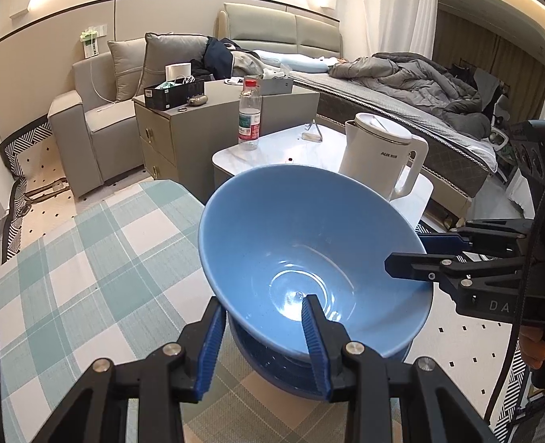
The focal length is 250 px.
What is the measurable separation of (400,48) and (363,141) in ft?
9.607

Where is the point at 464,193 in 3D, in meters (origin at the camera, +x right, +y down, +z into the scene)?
(1.022, -0.167, 1.002)

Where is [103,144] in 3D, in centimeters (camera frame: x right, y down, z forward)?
(-84.8, -40.5, 97.6)

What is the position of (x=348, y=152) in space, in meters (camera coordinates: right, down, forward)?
(0.167, -0.153, 0.505)

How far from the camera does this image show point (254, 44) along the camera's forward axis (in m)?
1.827

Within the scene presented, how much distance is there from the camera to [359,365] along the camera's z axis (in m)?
0.066

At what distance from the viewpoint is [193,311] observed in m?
0.261

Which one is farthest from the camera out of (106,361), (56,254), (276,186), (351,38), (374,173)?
(351,38)

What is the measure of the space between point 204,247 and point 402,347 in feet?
0.400

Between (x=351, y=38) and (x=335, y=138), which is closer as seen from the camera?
(x=335, y=138)

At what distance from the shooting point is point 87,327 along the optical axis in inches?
8.49

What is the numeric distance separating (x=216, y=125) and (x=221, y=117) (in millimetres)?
31

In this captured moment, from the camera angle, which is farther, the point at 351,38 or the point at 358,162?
the point at 351,38

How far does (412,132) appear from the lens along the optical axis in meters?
1.116

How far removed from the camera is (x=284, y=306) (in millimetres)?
185

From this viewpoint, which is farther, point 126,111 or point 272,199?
point 126,111

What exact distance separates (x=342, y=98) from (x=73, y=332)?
156.9cm

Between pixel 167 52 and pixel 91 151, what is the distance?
2.305 ft

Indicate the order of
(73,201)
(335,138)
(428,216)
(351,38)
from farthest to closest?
(351,38)
(428,216)
(73,201)
(335,138)

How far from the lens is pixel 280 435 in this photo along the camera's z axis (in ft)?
0.549

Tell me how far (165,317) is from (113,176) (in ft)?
4.003

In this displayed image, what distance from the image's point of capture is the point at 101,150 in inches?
38.81

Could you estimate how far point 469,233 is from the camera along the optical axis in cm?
15.7
